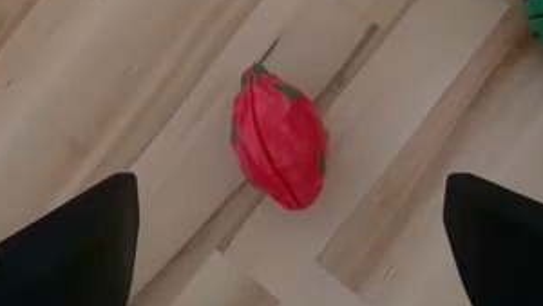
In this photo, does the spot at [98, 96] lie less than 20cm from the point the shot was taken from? No.
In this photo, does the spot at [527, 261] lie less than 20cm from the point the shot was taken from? Yes.
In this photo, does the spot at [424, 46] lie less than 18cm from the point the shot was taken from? No.
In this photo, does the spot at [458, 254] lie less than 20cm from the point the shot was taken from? Yes.
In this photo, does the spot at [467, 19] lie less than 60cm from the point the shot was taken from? Yes.
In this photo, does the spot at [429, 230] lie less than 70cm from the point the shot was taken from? Yes.
